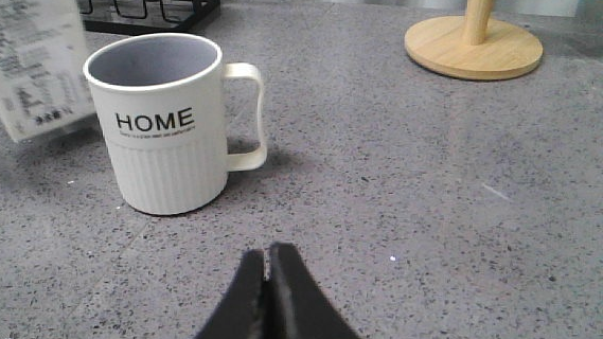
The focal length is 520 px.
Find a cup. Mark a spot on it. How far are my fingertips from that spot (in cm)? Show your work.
Where the fingertips would meet: at (274, 286), depth: about 11.7 cm
Cup: at (163, 128), depth: about 30.1 cm
Forward = object depth - fingertip depth = 30.1 - 11.7 = 18.4 cm
Right of the fingertips: about -5.9 cm
Down from the fingertips: about -4.0 cm
Distance = sqrt(forward^2 + right^2 + down^2) = sqrt(18.4^2 + (-5.9)^2 + (-4.0)^2) = 19.7 cm
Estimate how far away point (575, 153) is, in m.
0.376
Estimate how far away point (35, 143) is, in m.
0.425
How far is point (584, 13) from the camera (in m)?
0.615
